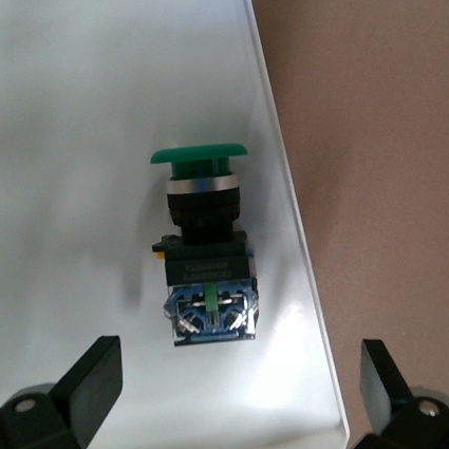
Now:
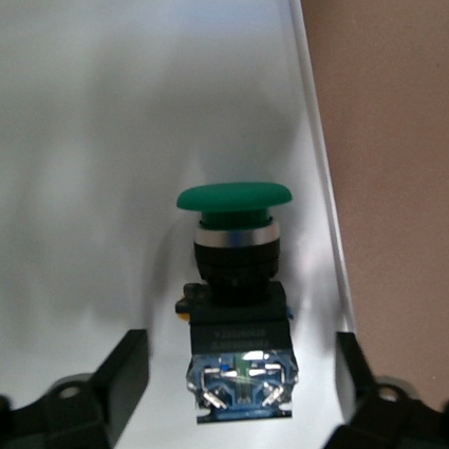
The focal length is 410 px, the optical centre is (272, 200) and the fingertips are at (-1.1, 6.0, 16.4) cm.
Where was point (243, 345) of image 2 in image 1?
[210, 276]
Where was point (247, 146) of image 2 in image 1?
[213, 116]
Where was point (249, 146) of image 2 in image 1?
[215, 116]
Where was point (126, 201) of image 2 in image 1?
[111, 168]
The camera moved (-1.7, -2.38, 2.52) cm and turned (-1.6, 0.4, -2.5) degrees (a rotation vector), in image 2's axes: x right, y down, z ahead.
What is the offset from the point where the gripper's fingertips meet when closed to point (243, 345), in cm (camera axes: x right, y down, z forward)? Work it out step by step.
In image 1: (210, 276)
Lens distortion: small
With the camera's turn undone = (210, 276) rotated by (1.6, -0.4, 2.5) degrees = (204, 261)
Shift in y = 261 - 345 = -84 px
Pixels from centre = 261 - 200 = 61 px
Depth = (focal length · move down - pixels from centre · move ahead) / shift = (410 · (-2.38) - 61 · 2.52) / (-84) = (-975.8 - 153.72) / (-84) = -1129.52 / (-84) = 13.4 cm
Right of the camera = (x - centre x) · depth / focal length = (243 - 272) · 13.4 / 410 = -0.9 cm
Down from the camera = (y - centre y) · depth / focal length = (345 - 200) · 13.4 / 410 = 4.7 cm
Offset = (right, down, depth) - fingertips = (-0.9, 4.7, 13.4) - (-1.1, 6.0, 16.4) = (0.2, -1.3, -3.0) cm
Between the fingers? maybe
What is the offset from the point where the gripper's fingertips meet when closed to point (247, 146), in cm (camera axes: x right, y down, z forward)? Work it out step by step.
In image 1: (213, 116)
Lens distortion: small
With the camera's turn undone = (213, 116) rotated by (1.6, -0.4, 2.5) degrees = (214, 101)
Shift in y = 101 - 146 = -45 px
Pixels from centre = 101 - 200 = -99 px
Depth = (focal length · move down - pixels from centre · move ahead) / shift = (410 · (-2.38) - (-99) · 2.52) / (-45) = (-975.8 - (-249.48)) / (-45) = -726.32 / (-45) = 16.1 cm
Right of the camera = (x - centre x) · depth / focal length = (247 - 272) · 16.1 / 410 = -1.0 cm
Down from the camera = (y - centre y) · depth / focal length = (146 - 200) · 16.1 / 410 = -2.1 cm
Offset = (right, down, depth) - fingertips = (-1.0, -2.1, 16.1) - (-1.1, 6.0, 16.4) = (0.1, -8.1, -0.3) cm
Between the fingers? no
